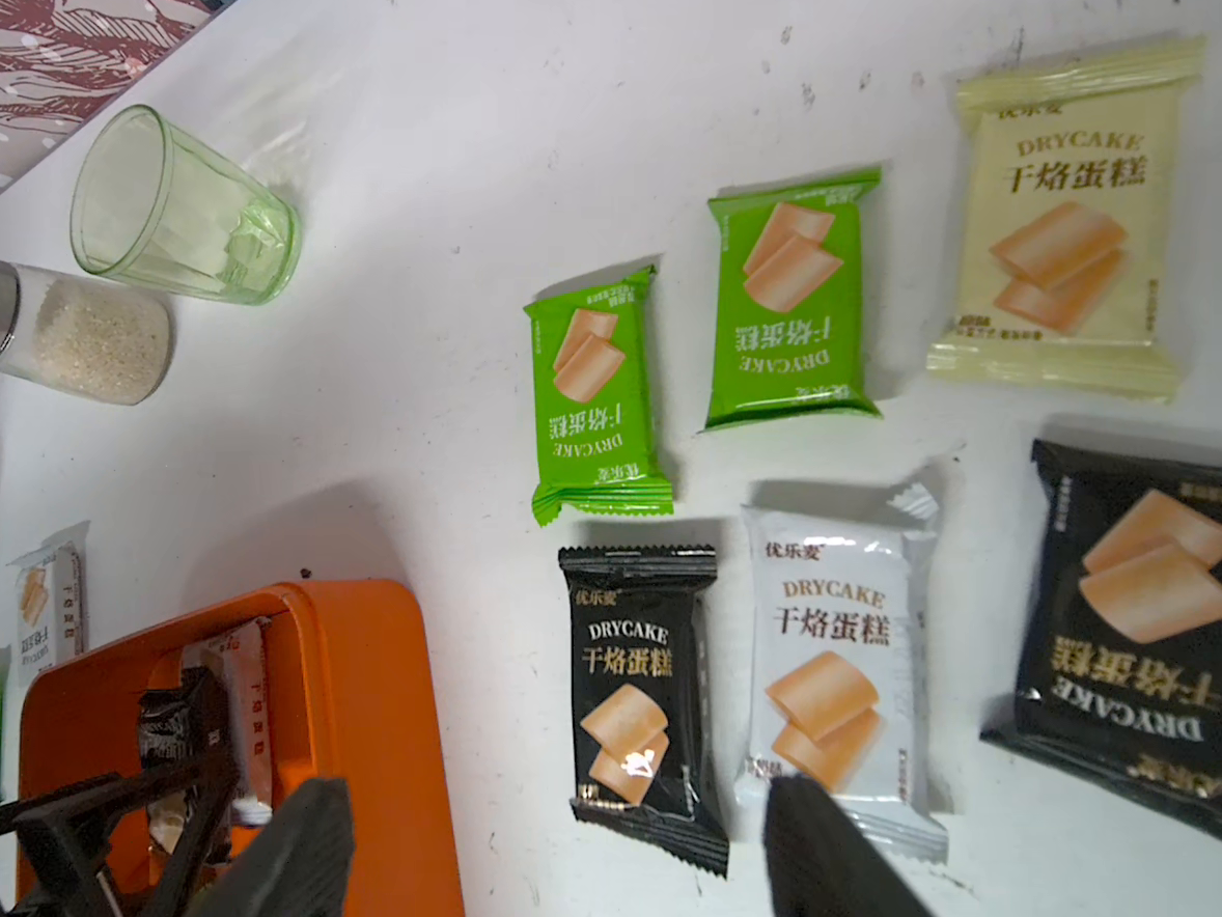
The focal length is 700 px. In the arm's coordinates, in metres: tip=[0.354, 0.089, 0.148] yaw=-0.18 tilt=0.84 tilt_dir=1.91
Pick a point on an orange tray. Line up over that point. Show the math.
Orange tray: at (343, 634)
Going straight down, the gripper lands at: (762, 700)
Gap right in the picture: about -0.137 m
Gap up in the picture: about 0.014 m
Picture right, in the arm's axes = (cos(yaw), sin(yaw)) = (cos(-0.18), sin(-0.18)) = (0.984, -0.179)
Picture up, in the arm's axes = (-sin(yaw), cos(yaw)) = (0.179, 0.984)
Move = gap right * picture right + gap up * picture up = -0.137 * (0.984, -0.179) + 0.014 * (0.179, 0.984) = (-0.132, 0.038) m
Goal = tip + move = (0.354, 0.089) + (-0.132, 0.038) = (0.222, 0.127) m
Length of the move = sqrt((-0.132)^2 + 0.038^2) = 0.137 m
Already lined up (within 0.02 m)? 0.137 >= 0.02, so no
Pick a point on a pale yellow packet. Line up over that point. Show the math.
Pale yellow packet: at (1070, 128)
Going straight down, the gripper lands at: (762, 700)
Gap right in the picture: about 0.092 m
Gap up in the picture: about 0.141 m
Picture right, in the arm's axes = (cos(yaw), sin(yaw)) = (cos(-0.18), sin(-0.18)) = (0.984, -0.179)
Picture up, in the arm's axes = (-sin(yaw), cos(yaw)) = (0.179, 0.984)
Move = gap right * picture right + gap up * picture up = 0.092 * (0.984, -0.179) + 0.141 * (0.179, 0.984) = (0.116, 0.122) m
Goal = tip + move = (0.354, 0.089) + (0.116, 0.122) = (0.470, 0.211) m
Length of the move = sqrt(0.116^2 + 0.122^2) = 0.168 m
Already lined up (within 0.02 m)? 0.168 >= 0.02, so no
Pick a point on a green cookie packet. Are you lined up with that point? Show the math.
Green cookie packet: at (592, 396)
Going straight down, the gripper lands at: (762, 700)
Gap right in the picture: about -0.052 m
Gap up in the picture: about 0.090 m
Picture right, in the arm's axes = (cos(yaw), sin(yaw)) = (cos(-0.18), sin(-0.18)) = (0.984, -0.179)
Picture up, in the arm's axes = (-sin(yaw), cos(yaw)) = (0.179, 0.984)
Move = gap right * picture right + gap up * picture up = -0.052 * (0.984, -0.179) + 0.090 * (0.179, 0.984) = (-0.035, 0.098) m
Goal = tip + move = (0.354, 0.089) + (-0.035, 0.098) = (0.319, 0.187) m
Length of the move = sqrt((-0.035)^2 + 0.098^2) = 0.104 m
Lined up (within 0.02 m)? 0.104 >= 0.02, so no
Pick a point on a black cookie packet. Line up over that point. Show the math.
Black cookie packet: at (1139, 694)
Going straight down, the gripper lands at: (762, 700)
Gap right in the picture: about 0.087 m
Gap up in the picture: about 0.007 m
Picture right, in the arm's axes = (cos(yaw), sin(yaw)) = (cos(-0.18), sin(-0.18)) = (0.984, -0.179)
Picture up, in the arm's axes = (-sin(yaw), cos(yaw)) = (0.179, 0.984)
Move = gap right * picture right + gap up * picture up = 0.087 * (0.984, -0.179) + 0.007 * (0.179, 0.984) = (0.087, -0.009) m
Goal = tip + move = (0.354, 0.089) + (0.087, -0.009) = (0.441, 0.080) m
Length of the move = sqrt(0.087^2 + (-0.009)^2) = 0.087 m
Already lined up (within 0.02 m)? 0.087 >= 0.02, so no
